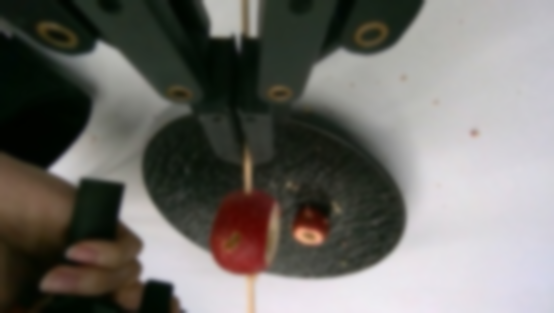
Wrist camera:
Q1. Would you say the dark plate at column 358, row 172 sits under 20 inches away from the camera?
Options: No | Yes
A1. Yes

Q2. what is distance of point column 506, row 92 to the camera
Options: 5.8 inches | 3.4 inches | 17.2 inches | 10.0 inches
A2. 5.8 inches

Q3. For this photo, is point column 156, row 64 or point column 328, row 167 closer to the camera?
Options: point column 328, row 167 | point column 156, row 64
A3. point column 156, row 64

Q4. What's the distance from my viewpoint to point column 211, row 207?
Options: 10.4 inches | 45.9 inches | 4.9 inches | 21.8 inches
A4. 10.4 inches

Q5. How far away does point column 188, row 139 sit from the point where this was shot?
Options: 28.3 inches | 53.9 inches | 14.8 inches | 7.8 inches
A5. 7.8 inches

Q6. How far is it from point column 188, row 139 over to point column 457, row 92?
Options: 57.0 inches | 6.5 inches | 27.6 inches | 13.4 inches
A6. 6.5 inches

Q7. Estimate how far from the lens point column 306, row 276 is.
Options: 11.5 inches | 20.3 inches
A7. 11.5 inches

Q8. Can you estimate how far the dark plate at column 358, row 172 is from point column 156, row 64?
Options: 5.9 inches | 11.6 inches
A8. 5.9 inches

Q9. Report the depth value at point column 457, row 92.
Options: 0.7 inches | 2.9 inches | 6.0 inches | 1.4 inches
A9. 6.0 inches

